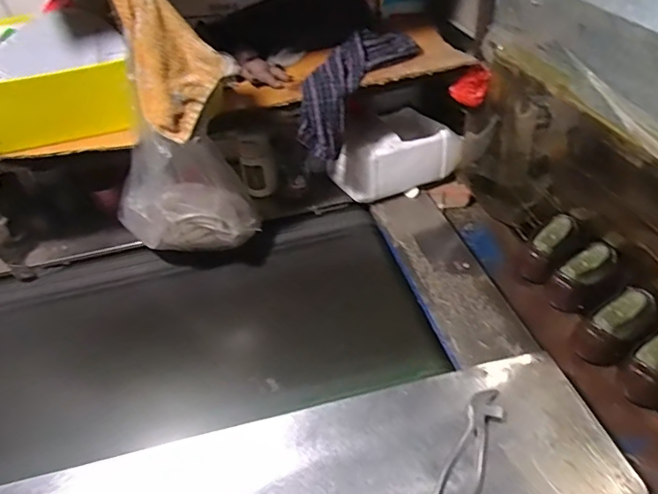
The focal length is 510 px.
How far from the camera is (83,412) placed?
0.906m

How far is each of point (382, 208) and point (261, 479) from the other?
0.611 metres

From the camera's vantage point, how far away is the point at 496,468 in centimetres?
63.1

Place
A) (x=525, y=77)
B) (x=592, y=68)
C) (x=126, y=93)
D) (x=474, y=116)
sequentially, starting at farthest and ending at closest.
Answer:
(x=474, y=116) > (x=525, y=77) > (x=126, y=93) > (x=592, y=68)

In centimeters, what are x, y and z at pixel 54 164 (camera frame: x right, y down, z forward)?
(-56.0, -16.8, 103.7)

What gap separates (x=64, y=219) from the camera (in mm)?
1114

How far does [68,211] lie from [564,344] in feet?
3.372

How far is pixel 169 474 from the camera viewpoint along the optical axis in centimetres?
66.2

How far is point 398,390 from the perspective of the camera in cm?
70.9

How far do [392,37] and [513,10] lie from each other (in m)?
0.247

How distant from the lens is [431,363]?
769mm

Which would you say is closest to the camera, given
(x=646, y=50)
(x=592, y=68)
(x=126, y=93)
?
(x=646, y=50)

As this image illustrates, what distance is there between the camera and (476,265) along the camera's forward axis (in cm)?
92.7

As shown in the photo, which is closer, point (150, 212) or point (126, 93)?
point (126, 93)

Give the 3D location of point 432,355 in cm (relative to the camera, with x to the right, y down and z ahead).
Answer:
(15.9, 16.6, 78.2)

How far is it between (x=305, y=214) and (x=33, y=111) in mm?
526

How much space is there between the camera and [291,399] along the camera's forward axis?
30.03 inches

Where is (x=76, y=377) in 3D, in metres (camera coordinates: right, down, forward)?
(-0.466, 0.240, 0.940)

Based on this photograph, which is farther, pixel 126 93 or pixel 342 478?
pixel 126 93

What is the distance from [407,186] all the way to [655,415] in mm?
603

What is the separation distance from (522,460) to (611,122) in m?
0.456

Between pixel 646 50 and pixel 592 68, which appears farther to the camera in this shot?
pixel 592 68

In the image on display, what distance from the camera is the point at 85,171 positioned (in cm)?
106.3
